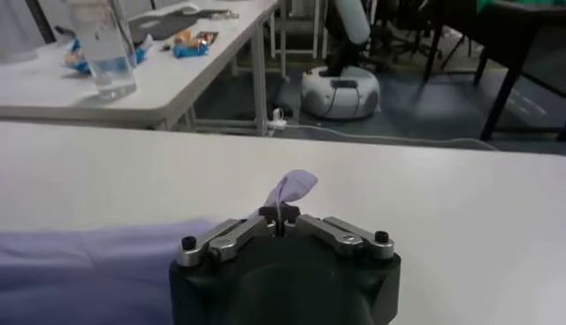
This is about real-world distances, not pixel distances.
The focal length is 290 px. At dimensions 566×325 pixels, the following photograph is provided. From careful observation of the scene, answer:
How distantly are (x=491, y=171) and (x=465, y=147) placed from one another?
5.640 ft

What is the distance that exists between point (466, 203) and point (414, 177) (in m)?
0.060

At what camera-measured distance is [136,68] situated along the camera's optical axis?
0.706 meters

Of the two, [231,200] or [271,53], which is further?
[271,53]

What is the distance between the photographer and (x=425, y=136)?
1958 mm

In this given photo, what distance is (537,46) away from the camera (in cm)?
187.3

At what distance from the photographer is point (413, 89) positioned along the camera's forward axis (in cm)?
262.3

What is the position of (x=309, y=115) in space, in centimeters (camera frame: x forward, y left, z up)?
(220.6, -17.8, 37.9)

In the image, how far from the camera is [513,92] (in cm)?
249.6

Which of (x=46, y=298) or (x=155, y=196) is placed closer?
(x=46, y=298)

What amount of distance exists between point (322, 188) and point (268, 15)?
1.438 metres

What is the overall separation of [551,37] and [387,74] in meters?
1.309

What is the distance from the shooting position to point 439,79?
2811 millimetres

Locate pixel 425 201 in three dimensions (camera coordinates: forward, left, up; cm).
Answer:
(31.2, -14.9, -3.9)

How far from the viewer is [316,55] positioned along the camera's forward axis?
11.335ft

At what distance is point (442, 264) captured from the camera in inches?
9.86

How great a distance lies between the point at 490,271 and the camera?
0.802ft

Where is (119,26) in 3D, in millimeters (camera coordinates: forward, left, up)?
(540, 309, 258)

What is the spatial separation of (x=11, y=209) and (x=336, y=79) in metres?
1.973

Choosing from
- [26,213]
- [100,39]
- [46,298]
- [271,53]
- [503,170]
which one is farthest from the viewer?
[271,53]

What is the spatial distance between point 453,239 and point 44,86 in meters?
0.779

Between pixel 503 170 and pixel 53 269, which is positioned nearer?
pixel 53 269

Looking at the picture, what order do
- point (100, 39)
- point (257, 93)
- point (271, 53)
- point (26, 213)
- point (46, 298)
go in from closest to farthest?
point (46, 298) < point (26, 213) < point (100, 39) < point (257, 93) < point (271, 53)
